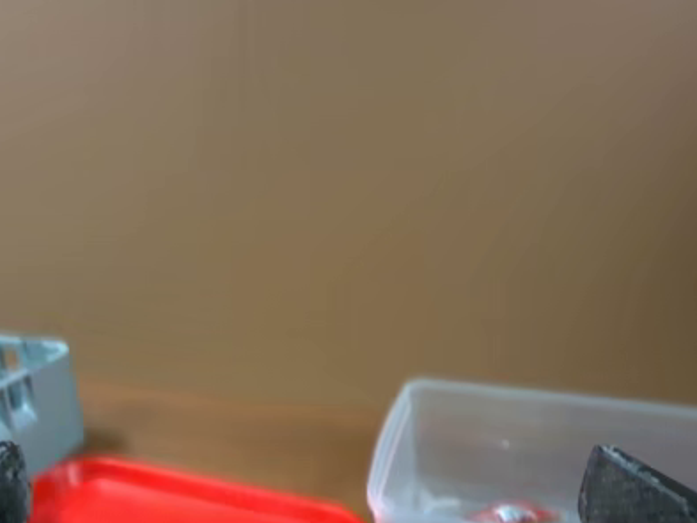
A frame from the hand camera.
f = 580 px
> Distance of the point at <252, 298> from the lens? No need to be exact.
65 centimeters
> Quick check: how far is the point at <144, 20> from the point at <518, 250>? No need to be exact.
46 centimeters
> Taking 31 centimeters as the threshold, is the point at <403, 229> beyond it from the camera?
yes
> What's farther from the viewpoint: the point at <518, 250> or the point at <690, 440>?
the point at <518, 250>
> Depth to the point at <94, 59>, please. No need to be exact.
61 centimeters
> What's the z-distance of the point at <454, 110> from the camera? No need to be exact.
58 centimeters
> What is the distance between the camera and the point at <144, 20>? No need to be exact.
59 centimeters
